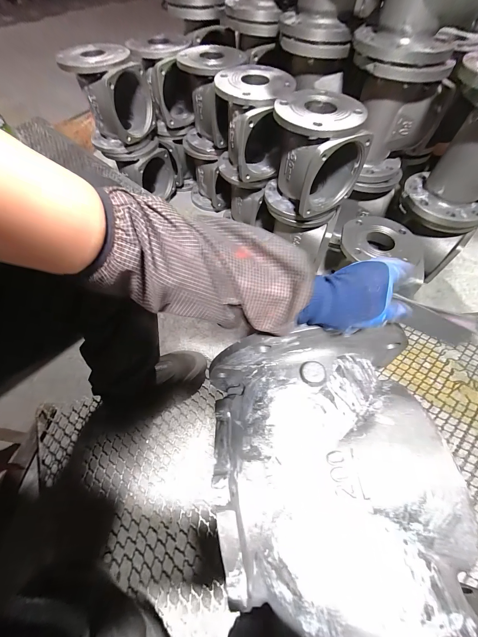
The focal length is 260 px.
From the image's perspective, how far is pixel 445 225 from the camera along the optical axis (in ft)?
1.901

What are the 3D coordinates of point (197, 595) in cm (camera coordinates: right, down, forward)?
(-7.1, 47.3, 43.8)

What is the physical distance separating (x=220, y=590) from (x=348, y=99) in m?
0.927

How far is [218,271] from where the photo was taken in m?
0.260

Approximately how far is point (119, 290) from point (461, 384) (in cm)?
77.3

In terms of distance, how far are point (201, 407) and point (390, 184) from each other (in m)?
0.744

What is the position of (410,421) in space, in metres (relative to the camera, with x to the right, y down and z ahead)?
(0.200, 0.120, 0.299)

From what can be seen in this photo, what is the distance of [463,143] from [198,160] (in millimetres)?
667

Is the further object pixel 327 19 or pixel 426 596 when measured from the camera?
pixel 327 19

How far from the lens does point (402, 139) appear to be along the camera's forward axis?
0.611 metres

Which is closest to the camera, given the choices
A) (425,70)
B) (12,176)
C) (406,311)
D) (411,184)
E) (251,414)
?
(12,176)

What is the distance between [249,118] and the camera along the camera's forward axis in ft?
1.755

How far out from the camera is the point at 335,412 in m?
0.319

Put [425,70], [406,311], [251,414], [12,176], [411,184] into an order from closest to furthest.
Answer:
1. [12,176]
2. [406,311]
3. [251,414]
4. [425,70]
5. [411,184]

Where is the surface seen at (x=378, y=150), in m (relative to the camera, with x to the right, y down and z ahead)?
(0.353, -0.424, 0.648)

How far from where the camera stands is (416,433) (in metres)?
0.288

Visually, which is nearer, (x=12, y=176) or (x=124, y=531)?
(x=12, y=176)

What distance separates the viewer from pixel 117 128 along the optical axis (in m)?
0.713

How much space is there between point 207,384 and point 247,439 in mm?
306

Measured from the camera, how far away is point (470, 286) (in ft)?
2.518

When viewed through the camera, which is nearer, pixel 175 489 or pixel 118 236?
pixel 118 236

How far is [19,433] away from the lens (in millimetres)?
521
